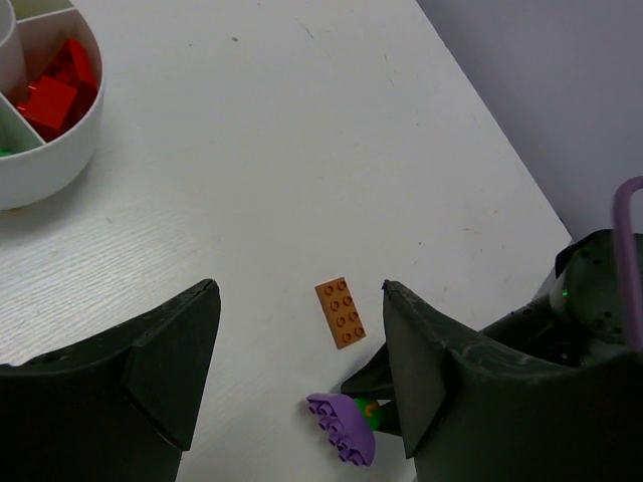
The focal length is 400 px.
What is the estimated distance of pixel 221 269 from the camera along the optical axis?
348 millimetres

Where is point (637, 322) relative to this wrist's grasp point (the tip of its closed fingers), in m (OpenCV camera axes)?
(0.152, 0.019, 0.028)

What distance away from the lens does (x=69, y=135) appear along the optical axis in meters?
0.229

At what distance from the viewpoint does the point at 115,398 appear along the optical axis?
7.3 centimetres

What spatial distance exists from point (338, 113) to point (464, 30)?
37.4 centimetres

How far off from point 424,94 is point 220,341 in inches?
18.31

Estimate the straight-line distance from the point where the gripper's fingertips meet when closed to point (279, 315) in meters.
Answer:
0.219

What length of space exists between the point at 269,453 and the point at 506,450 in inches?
11.95

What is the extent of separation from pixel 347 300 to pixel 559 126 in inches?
20.55

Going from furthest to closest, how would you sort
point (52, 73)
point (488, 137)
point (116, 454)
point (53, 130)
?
point (488, 137), point (52, 73), point (53, 130), point (116, 454)

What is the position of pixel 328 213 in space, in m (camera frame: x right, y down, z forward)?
(0.015, -0.034, 0.426)

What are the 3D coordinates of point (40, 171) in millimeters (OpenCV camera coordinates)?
(-166, -45, 237)

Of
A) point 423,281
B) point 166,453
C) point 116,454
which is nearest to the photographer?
point 116,454

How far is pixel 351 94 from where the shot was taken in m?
0.503

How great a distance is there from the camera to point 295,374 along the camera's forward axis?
35.2cm

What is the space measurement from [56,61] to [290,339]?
274 mm

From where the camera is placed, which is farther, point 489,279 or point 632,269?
point 489,279

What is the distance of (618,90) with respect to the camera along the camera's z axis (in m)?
0.579

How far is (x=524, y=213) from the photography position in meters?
0.621

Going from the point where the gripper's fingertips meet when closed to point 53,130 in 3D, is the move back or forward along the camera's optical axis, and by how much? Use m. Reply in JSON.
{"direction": "forward", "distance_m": 0.080}

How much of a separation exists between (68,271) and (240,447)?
18.8 centimetres

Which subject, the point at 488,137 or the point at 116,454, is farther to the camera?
the point at 488,137

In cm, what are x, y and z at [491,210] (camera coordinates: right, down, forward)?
(26.2, -5.1, 57.9)

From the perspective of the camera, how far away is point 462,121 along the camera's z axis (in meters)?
0.613

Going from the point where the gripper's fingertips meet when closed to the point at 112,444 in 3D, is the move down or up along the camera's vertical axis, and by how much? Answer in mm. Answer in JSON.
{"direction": "down", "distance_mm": 21}

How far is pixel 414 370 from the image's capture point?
0.102 metres

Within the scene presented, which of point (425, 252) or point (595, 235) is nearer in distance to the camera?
point (595, 235)
